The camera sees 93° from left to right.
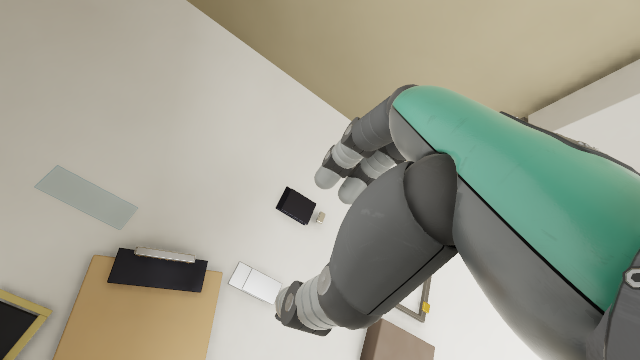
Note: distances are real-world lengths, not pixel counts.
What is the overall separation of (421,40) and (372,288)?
728mm

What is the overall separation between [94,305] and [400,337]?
36.1cm

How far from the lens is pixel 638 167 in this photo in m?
0.632

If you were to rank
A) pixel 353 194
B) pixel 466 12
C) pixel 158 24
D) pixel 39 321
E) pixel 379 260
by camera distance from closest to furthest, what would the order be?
pixel 379 260 < pixel 353 194 < pixel 39 321 < pixel 158 24 < pixel 466 12

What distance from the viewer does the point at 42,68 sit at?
0.349 m

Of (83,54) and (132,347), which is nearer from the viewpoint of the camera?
(132,347)

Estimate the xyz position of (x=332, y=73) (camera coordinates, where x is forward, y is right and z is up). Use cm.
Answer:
(85.9, 3.5, 30.2)

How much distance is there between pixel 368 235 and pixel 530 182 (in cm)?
4.9

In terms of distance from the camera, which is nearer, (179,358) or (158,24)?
(179,358)

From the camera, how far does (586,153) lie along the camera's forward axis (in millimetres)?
76

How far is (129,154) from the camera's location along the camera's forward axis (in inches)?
14.18

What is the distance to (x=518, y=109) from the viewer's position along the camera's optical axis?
75.1cm

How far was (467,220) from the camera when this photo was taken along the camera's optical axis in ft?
0.265

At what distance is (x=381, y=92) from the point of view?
852 mm

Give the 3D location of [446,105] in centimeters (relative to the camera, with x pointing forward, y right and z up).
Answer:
(11.2, 4.7, 2.7)

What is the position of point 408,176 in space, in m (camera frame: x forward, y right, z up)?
(0.099, 0.029, 0.001)

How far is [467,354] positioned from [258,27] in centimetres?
87.5

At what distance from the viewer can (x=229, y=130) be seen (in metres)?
0.434

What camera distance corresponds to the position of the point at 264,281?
0.376 meters

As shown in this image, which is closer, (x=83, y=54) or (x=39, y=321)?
(x=39, y=321)

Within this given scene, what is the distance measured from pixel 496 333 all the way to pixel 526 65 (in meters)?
0.557

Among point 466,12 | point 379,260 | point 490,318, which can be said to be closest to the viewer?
point 379,260

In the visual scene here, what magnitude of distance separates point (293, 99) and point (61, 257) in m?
0.367
